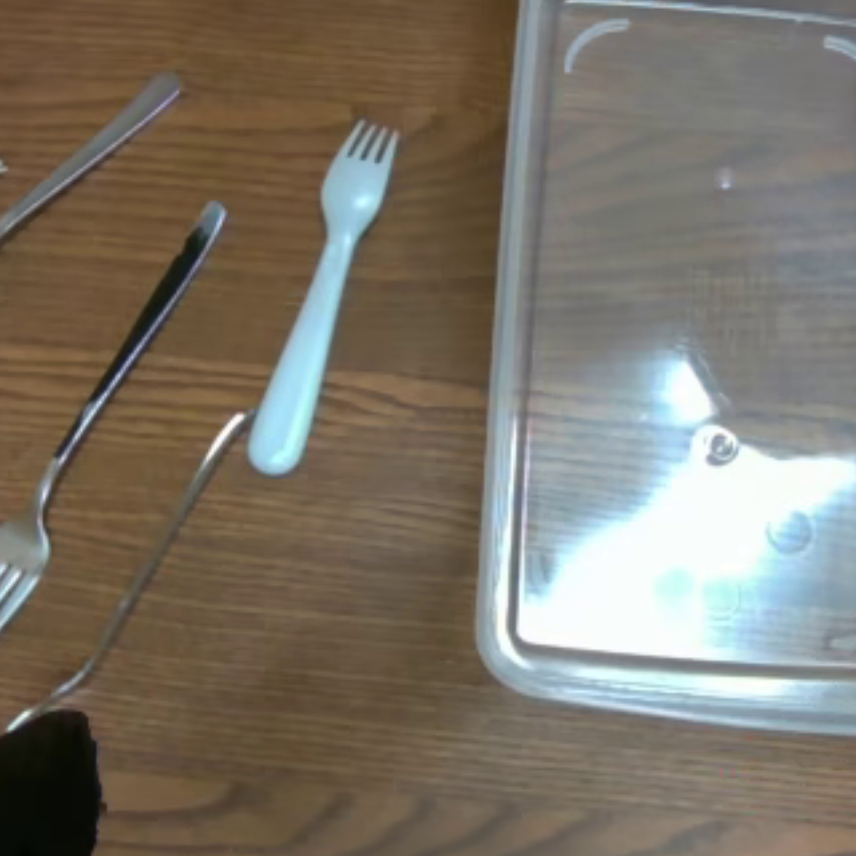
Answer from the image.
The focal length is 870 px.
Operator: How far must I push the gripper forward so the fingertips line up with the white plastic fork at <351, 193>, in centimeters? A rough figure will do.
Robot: 31 cm or so.
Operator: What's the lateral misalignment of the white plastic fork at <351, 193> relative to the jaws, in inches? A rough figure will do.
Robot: Should be 3 in to the left.
